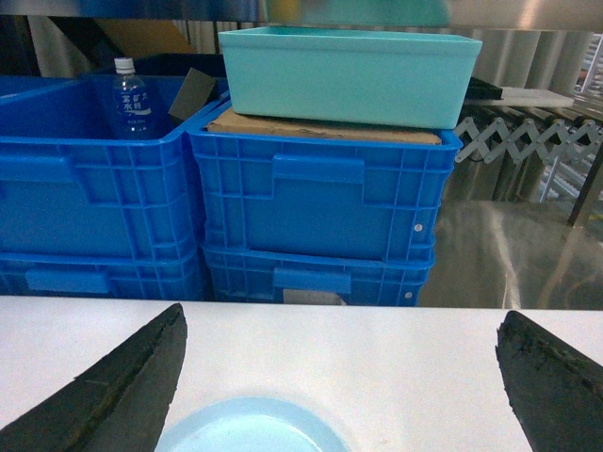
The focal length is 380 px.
The range from the camera to the tray at x=251, y=429 is 34.3 centimetres.
Looking through the camera, the white table at x=378, y=359 is about 42.4 centimetres away.
Ranking the spot at x=416, y=267 and the spot at x=559, y=135 by depth, the farther comes out as the spot at x=559, y=135.
The tray at x=251, y=429 and the spot at x=559, y=135 sit about 138.9 centimetres from each other.
A straight line from the white table at x=378, y=359 to the spot at x=98, y=28 would be 127.8 centimetres long.
The distance from the camera to the spot at x=257, y=150 is 43.5 centimetres.
